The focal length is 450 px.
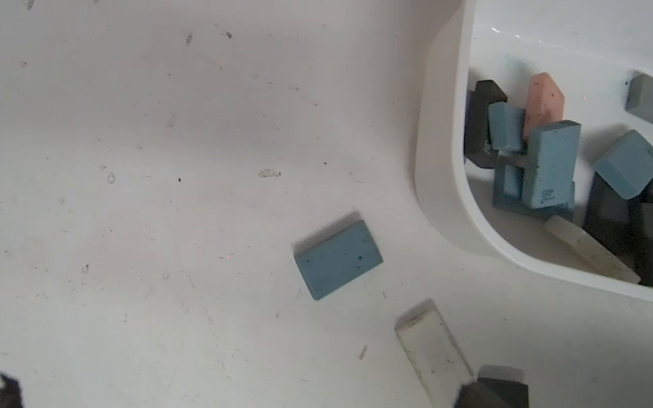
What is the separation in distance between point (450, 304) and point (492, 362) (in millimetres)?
37

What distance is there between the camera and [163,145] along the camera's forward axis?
0.247 metres

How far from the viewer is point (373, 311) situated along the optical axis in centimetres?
27.3

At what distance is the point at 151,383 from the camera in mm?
233

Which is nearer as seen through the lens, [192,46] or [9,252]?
[9,252]

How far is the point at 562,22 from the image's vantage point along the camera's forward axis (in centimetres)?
30.4

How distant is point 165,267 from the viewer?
241mm

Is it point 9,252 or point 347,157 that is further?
point 347,157

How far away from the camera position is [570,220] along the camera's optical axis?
30.4cm

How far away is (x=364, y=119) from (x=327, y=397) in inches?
5.93

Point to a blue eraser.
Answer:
(337, 259)

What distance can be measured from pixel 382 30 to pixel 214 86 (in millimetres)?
116

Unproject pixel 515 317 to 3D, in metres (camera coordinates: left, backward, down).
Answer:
(-0.105, -0.298, 0.059)

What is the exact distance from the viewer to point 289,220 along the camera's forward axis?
0.867 ft

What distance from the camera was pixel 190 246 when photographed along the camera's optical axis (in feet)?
0.806

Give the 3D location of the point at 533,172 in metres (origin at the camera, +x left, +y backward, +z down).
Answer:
(-0.111, -0.281, -0.019)

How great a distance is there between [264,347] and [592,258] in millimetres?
184

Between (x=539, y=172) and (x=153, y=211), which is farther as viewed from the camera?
(x=539, y=172)
